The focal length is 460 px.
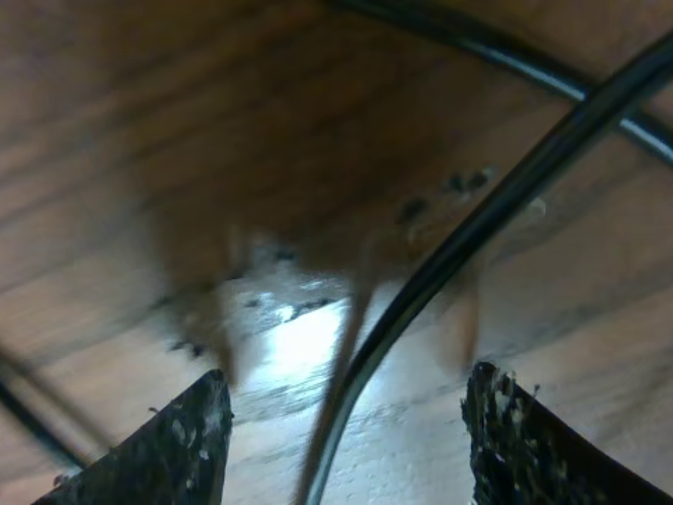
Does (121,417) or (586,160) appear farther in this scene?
(121,417)

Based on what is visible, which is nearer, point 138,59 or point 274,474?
point 138,59

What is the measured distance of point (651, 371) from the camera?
0.102m

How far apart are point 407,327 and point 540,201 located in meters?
0.036

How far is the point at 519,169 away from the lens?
0.081 metres

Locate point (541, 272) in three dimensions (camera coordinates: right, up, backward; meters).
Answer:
(0.041, -0.004, -0.090)

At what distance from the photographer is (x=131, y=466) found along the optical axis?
0.199 ft

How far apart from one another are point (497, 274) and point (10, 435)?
11.7 cm

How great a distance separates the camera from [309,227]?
0.280ft

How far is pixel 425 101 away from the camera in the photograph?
76 millimetres

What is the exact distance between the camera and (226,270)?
8.9cm

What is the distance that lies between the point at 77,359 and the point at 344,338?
58mm

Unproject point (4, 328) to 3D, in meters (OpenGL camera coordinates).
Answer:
(-0.069, -0.016, -0.094)

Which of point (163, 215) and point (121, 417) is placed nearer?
point (163, 215)

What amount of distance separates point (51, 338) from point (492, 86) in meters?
0.099

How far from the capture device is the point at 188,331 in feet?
0.312

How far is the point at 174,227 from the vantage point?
0.279 feet

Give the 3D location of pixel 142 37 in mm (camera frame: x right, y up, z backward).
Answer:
(-30, 34, -71)

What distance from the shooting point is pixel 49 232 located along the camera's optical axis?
0.279 feet

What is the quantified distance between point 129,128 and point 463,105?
2.22 inches

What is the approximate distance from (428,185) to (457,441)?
6.6 centimetres
